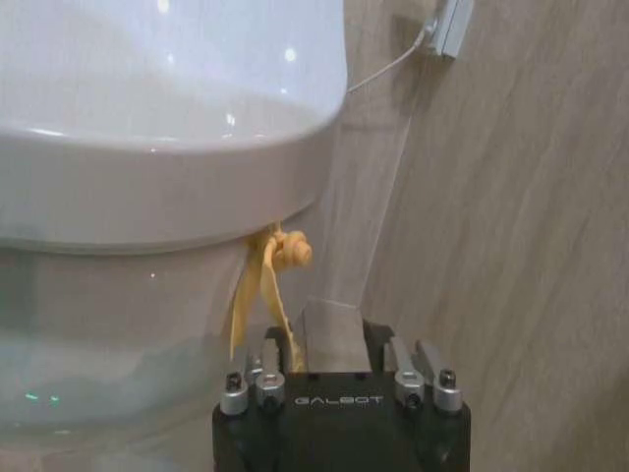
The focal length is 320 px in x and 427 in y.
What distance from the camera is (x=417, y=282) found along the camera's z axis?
0.68 metres

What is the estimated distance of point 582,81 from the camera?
0.39 m

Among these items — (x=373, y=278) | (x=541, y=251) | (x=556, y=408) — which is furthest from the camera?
(x=373, y=278)

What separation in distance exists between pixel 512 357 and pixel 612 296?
13.2cm

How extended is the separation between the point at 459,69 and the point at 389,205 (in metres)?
0.30

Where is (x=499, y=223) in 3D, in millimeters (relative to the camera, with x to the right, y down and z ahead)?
(278, -23, 489)

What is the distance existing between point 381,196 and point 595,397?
0.59 metres

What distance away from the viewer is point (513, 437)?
404 millimetres

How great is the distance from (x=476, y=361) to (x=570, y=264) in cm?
17.2

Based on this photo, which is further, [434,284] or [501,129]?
[434,284]

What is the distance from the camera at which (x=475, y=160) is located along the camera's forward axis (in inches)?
22.35

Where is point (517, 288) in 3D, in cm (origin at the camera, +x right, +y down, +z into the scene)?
(27.4, 4.6, 43.7)

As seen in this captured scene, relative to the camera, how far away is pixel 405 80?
79.4cm

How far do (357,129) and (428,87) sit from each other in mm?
187

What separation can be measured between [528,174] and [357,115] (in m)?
0.43

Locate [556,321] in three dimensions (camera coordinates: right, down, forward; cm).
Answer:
(28.2, 6.9, 37.5)

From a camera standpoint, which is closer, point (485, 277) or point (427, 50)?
point (485, 277)

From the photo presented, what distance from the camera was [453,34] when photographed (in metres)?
0.69

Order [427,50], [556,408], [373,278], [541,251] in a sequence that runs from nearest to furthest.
1. [556,408]
2. [541,251]
3. [427,50]
4. [373,278]

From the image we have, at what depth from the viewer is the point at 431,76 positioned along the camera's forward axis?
0.77 m

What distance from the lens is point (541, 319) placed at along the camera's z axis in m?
0.39

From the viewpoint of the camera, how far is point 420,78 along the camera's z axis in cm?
79.9

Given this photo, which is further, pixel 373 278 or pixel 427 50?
pixel 373 278
